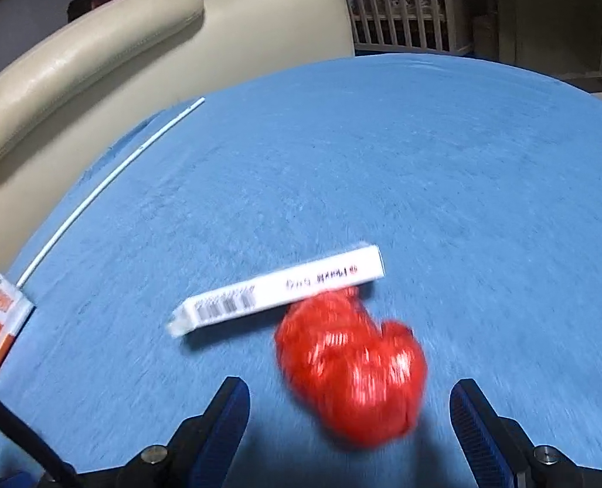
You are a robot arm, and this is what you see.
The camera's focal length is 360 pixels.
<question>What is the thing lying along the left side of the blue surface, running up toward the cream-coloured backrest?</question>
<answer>It is a thin, straight white stick or rod.</answer>
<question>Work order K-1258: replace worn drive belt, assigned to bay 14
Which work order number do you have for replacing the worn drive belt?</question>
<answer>The work order number is K-1258.</answer>
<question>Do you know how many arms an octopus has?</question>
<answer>An octopus has eight arms.</answer>
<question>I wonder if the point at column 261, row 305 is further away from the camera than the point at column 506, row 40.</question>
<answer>no</answer>
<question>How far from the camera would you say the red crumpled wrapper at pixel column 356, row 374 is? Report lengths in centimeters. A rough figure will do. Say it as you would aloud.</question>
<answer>twelve centimetres</answer>
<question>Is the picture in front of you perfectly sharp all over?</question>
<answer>No, it's somewhat soft and blurry.</answer>
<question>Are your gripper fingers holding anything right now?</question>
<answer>No, nothing is between them.</answer>
